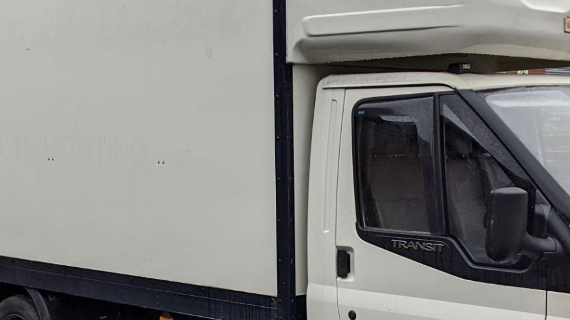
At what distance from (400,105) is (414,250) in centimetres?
72

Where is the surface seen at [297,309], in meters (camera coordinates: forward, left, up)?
(4.96, -0.07, -0.80)

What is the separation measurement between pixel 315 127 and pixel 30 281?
263 cm

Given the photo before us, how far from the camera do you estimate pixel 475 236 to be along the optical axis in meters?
4.35

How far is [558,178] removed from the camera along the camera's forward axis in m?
4.23

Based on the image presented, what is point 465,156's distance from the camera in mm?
4408

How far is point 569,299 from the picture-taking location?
4065mm

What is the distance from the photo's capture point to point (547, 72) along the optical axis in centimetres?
670

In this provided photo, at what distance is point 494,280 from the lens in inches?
168

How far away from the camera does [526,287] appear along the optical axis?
418 centimetres

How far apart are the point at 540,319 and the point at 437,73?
128 centimetres

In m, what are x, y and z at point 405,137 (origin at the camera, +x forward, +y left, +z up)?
(4.62, -0.60, 0.11)

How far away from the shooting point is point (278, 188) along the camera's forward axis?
4.93 metres

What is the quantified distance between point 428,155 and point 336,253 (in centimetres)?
72

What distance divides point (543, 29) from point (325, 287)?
5.61ft

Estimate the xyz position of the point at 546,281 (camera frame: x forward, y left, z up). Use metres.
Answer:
(4.12, -1.16, -0.54)

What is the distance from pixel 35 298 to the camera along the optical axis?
6601 mm

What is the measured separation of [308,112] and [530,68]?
128cm
